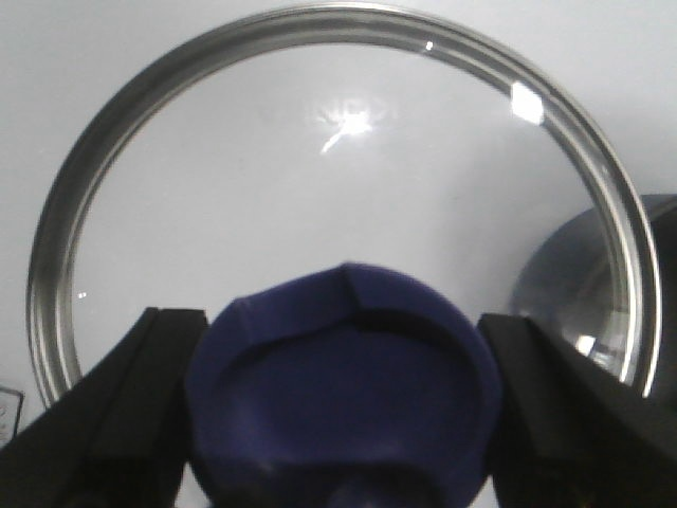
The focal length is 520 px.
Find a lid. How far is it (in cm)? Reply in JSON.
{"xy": [304, 140], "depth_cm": 30.1}
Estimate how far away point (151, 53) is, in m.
0.301
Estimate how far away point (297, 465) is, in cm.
8.2
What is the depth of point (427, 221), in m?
0.302
